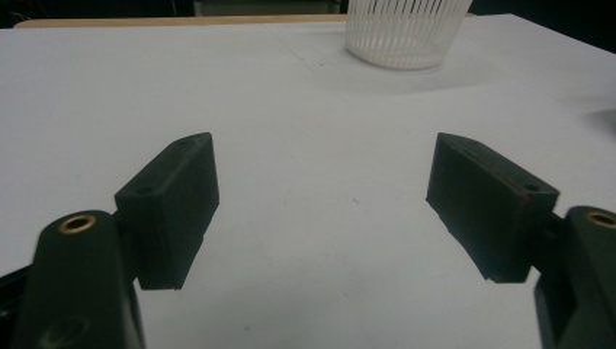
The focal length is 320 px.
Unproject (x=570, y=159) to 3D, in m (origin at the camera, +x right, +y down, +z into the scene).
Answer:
(0.216, -0.012, 0.256)

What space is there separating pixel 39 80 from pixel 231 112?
152 mm

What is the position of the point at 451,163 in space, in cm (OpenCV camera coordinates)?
(4.4, -0.3, 9.7)

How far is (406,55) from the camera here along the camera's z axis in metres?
0.332

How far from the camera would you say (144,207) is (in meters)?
0.073

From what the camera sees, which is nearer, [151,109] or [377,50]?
[151,109]

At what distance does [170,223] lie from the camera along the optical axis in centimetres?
7.7

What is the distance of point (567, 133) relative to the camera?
0.291 meters

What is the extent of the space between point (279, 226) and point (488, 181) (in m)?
0.108

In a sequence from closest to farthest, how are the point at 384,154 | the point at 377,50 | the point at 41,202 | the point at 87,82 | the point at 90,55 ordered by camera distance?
the point at 41,202
the point at 384,154
the point at 87,82
the point at 90,55
the point at 377,50

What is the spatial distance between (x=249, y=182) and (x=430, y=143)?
5.81 inches

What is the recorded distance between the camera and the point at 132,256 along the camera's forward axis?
0.075m

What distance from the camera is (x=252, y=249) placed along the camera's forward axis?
154 mm

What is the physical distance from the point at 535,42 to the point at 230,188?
22.77 inches

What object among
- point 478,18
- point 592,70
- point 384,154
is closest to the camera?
point 384,154

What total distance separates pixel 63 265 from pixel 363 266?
125 millimetres

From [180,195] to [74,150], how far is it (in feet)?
0.498

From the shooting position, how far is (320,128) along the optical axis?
242mm

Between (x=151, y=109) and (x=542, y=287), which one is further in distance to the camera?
(x=151, y=109)

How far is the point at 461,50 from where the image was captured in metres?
0.436

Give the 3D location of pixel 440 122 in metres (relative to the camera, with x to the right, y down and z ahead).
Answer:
(0.117, -0.045, 0.274)

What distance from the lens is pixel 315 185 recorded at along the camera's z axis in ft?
0.636

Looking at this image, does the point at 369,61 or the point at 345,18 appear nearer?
the point at 369,61
